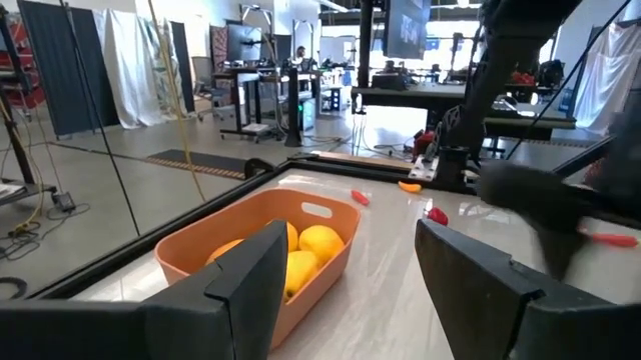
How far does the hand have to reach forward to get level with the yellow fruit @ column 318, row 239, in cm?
24.4
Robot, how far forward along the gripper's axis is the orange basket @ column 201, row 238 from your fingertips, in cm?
21.9
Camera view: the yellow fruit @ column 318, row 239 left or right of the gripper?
left
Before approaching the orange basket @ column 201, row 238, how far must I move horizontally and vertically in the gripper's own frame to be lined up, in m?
left: 0.145; down: 0.125
